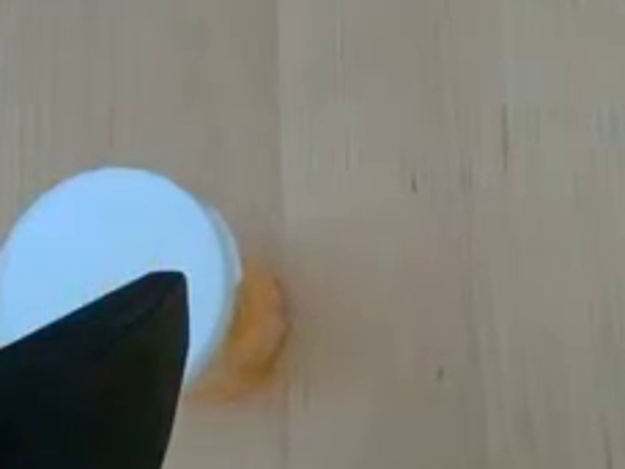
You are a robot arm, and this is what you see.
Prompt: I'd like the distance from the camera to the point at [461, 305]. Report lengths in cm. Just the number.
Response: 21.8

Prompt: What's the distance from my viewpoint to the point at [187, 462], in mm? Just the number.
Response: 224

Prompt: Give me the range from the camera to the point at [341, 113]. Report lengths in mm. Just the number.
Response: 235

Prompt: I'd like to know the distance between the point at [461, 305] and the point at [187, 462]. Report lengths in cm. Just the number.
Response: 7.7

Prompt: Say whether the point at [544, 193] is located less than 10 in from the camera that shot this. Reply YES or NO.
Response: YES

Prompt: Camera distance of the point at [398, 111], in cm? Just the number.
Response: 23.2

